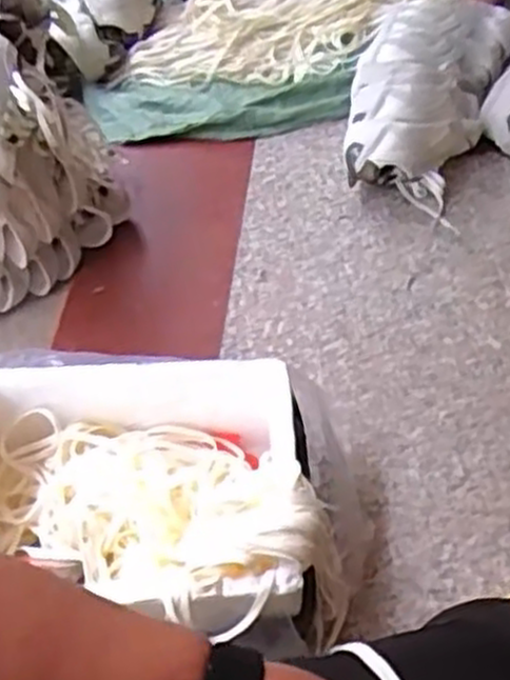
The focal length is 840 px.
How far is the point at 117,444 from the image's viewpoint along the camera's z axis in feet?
2.898

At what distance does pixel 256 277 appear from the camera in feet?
3.795

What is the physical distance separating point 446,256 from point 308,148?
295 millimetres

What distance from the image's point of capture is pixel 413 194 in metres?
1.227

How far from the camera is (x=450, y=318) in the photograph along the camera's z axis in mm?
1096

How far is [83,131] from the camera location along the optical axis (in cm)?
121.6

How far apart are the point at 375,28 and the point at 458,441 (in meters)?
0.740

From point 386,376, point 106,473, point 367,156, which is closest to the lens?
point 106,473

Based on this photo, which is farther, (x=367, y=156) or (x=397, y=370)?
(x=367, y=156)

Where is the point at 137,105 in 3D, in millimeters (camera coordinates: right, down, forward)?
(-193, -389, 1403)

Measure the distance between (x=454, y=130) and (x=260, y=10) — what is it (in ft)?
1.513

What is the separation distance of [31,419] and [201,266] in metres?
0.382

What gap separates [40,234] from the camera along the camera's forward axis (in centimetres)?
108.0

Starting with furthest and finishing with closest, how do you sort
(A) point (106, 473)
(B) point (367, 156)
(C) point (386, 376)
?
(B) point (367, 156)
(C) point (386, 376)
(A) point (106, 473)

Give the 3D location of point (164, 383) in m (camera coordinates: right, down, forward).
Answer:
(-0.092, 0.045, 0.873)

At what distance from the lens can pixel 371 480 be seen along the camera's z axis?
0.958 metres

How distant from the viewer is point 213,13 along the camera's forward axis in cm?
142.9

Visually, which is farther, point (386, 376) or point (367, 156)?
point (367, 156)

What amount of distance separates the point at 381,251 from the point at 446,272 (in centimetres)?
9.5

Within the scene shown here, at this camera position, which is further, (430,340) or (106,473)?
(430,340)

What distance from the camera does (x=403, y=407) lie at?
3.333ft

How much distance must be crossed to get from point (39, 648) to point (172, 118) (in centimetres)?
117.0

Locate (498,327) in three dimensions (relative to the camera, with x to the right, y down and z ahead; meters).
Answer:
(0.322, -0.016, 1.086)
